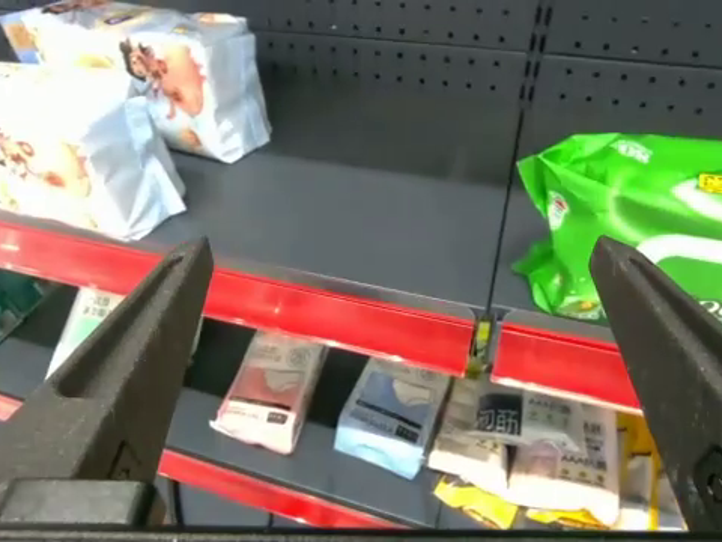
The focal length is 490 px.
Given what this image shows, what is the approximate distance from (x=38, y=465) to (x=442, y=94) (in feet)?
1.700

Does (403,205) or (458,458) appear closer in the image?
(403,205)

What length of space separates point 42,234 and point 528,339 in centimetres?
38.1

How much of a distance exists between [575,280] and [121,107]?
296 millimetres

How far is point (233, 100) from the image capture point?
0.413m

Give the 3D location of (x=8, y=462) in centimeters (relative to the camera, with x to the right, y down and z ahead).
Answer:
(-4.9, 2.7, 6.8)

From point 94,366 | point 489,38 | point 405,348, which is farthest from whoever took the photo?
point 489,38

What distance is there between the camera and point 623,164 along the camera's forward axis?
0.774ft

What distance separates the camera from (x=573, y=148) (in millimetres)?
260

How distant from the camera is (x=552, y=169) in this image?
0.244 m

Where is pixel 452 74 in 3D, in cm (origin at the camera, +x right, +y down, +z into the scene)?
(9.2, -20.0, 50.8)

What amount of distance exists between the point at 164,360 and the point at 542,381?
0.832 feet

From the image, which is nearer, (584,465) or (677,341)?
(677,341)

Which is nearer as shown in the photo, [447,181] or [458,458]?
[447,181]

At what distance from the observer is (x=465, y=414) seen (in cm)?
65.0

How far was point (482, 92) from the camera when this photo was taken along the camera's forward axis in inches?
20.08

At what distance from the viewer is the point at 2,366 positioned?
799mm

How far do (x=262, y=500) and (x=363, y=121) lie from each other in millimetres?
505

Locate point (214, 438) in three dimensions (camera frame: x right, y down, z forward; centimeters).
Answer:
(-20.6, 23.5, 69.1)

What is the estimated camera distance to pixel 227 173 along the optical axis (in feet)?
1.407

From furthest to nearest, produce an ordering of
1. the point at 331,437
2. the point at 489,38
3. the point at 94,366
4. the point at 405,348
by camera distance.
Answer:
the point at 331,437
the point at 489,38
the point at 405,348
the point at 94,366

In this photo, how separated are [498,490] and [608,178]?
1.559 ft

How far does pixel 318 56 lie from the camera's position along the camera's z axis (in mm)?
534
